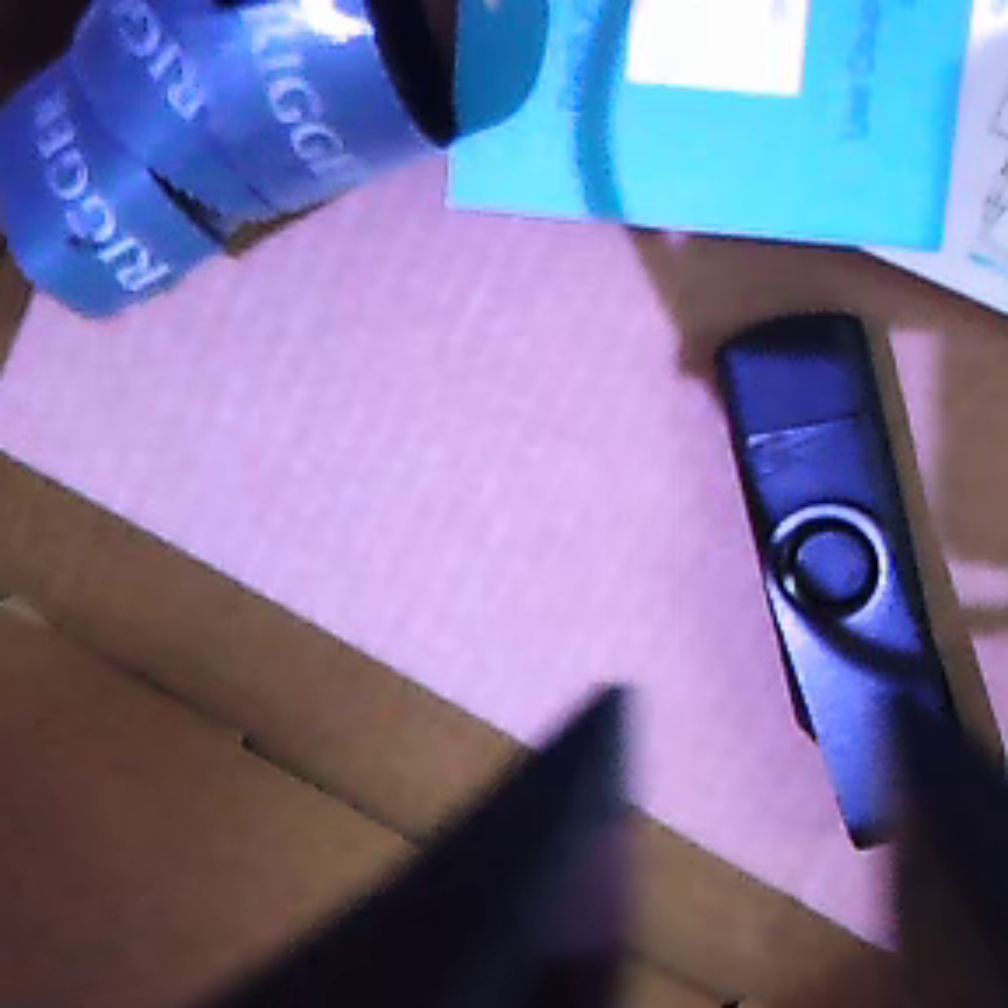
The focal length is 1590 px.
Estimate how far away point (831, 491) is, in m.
0.186
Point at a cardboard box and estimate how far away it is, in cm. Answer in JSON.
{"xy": [64, 820], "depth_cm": 19.0}
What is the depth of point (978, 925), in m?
0.095
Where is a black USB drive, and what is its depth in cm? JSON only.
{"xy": [803, 407], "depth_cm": 18.8}
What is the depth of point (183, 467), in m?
0.216
